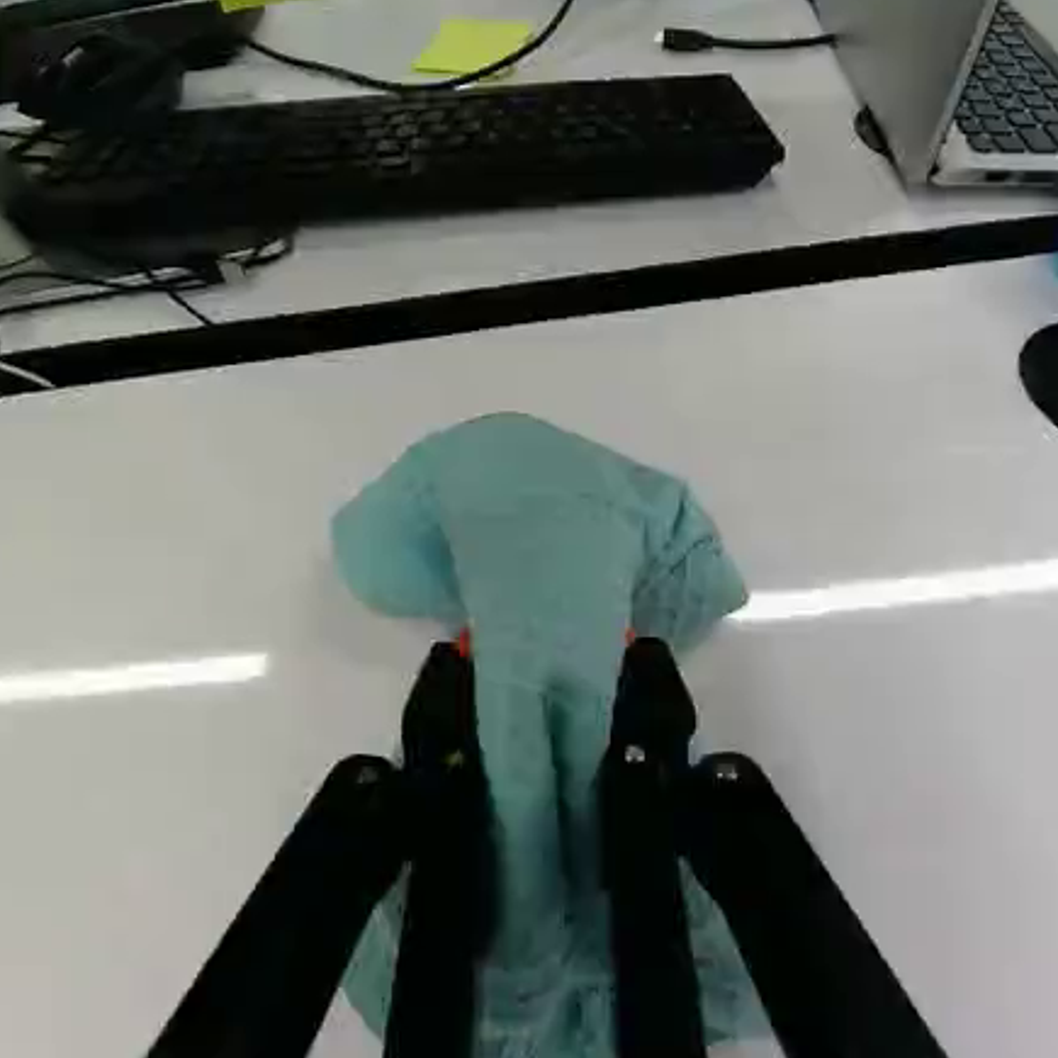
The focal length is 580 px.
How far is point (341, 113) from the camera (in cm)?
36.0
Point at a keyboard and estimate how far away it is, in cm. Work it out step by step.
Pixel: (207, 178)
Edge pixels: (18, 202), (760, 114)
Span in the image = √((760 − 18)² + (202 − 114)²) = 747 px
True span ≈ 42.9 cm
Distance from the camera = focal length × true span / span in the image = 580 × 42.9 / 747 = 33.3 cm
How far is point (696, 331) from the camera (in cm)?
29.2
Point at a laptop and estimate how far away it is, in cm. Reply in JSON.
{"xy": [952, 52], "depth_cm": 27.3}
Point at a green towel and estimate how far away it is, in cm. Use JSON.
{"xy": [514, 531], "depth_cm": 14.5}
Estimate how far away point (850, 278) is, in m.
0.33
